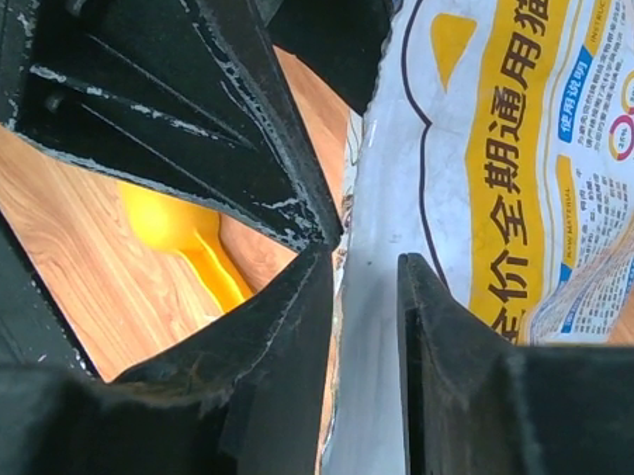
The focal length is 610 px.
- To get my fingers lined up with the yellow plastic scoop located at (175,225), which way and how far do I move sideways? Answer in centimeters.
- 14.4cm to the left
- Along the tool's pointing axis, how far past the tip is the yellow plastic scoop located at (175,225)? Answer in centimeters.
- 16.9cm
